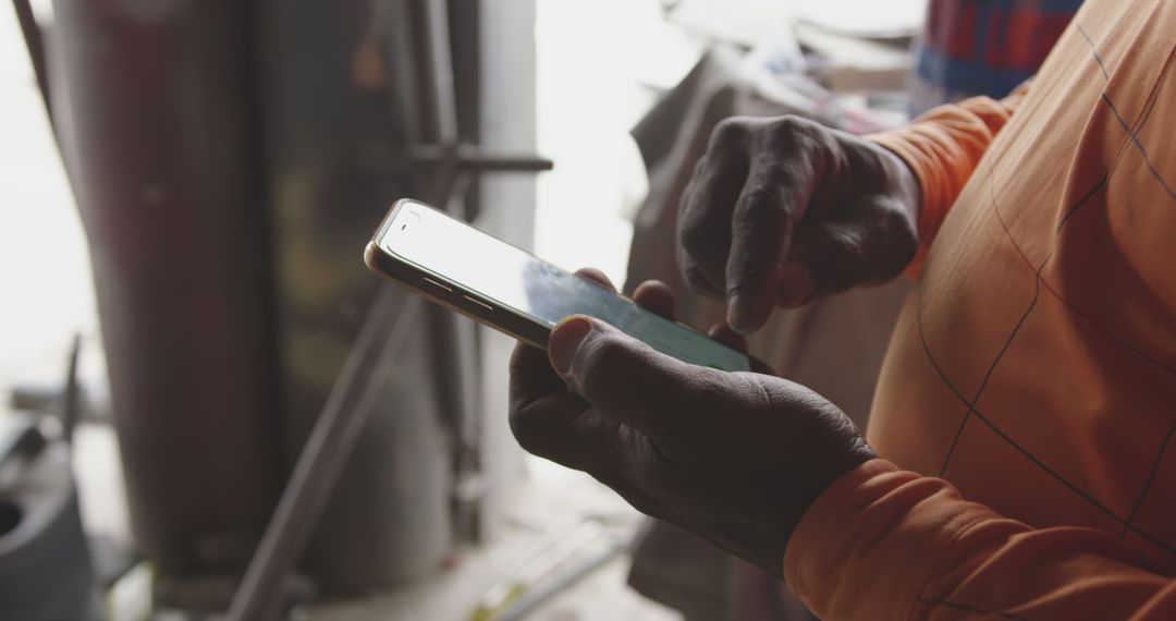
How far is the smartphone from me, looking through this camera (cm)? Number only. 50.7
